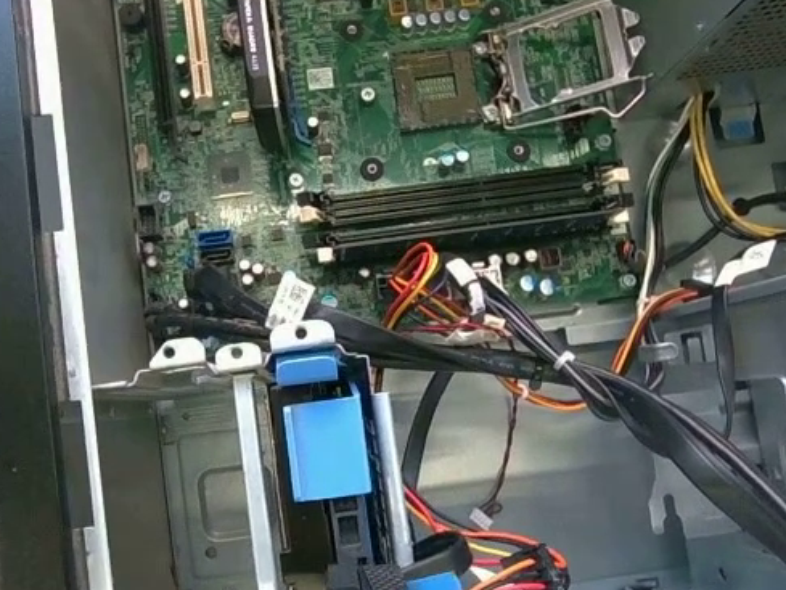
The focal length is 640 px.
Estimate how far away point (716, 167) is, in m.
0.331
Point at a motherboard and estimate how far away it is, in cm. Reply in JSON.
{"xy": [328, 108], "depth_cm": 32.4}
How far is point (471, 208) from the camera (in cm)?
30.8
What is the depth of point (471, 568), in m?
0.192
